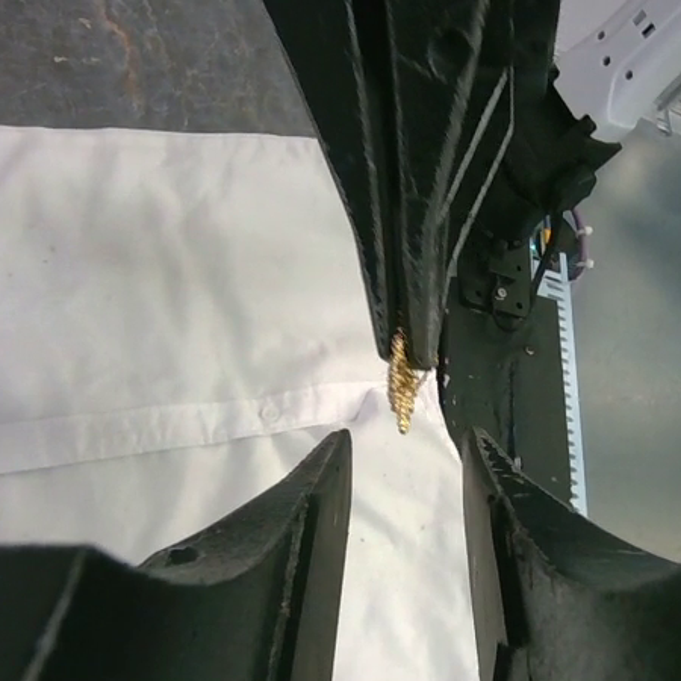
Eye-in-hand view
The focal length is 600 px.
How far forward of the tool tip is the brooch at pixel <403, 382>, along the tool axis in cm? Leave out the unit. 1.5
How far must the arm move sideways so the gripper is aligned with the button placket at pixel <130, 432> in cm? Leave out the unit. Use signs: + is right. -16.6
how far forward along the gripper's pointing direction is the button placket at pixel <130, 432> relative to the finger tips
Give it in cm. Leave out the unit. 11.4
